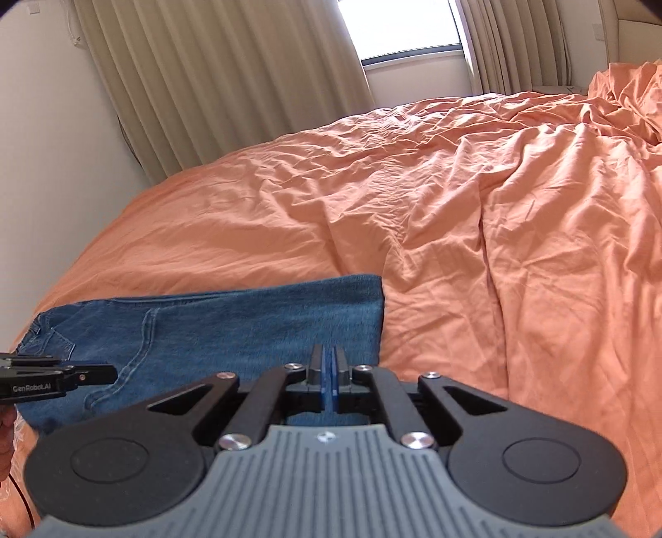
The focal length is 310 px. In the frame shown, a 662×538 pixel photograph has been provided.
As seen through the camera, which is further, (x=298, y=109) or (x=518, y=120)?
(x=298, y=109)

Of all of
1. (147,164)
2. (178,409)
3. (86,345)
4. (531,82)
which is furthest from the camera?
(147,164)

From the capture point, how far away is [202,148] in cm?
146.5

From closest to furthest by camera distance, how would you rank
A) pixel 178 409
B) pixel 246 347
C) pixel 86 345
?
pixel 178 409 → pixel 246 347 → pixel 86 345

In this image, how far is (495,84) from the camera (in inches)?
44.61

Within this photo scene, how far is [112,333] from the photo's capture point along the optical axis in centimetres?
34.1

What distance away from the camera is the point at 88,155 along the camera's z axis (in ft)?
3.809

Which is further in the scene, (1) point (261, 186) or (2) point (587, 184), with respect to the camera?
(1) point (261, 186)

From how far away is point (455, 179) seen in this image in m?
0.385

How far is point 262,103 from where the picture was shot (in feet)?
4.252

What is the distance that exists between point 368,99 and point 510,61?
776 mm

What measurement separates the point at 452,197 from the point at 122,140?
6.296 feet

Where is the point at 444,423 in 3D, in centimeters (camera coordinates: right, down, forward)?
(2.8, 3.6, 6.5)

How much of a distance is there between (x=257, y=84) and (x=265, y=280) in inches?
52.61

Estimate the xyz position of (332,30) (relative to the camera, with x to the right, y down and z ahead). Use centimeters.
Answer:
(0.3, -112.8, 106.4)

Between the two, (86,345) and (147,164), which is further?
(147,164)

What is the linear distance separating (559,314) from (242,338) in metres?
0.277

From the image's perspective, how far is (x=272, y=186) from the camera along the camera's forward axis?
55.2 cm

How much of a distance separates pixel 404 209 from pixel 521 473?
34.9 centimetres

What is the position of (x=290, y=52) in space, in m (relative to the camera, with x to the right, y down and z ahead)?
(-0.191, -1.054, 1.150)

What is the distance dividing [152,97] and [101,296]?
4.778ft

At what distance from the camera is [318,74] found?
1212 millimetres

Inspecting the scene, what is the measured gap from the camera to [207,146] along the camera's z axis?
1460 millimetres
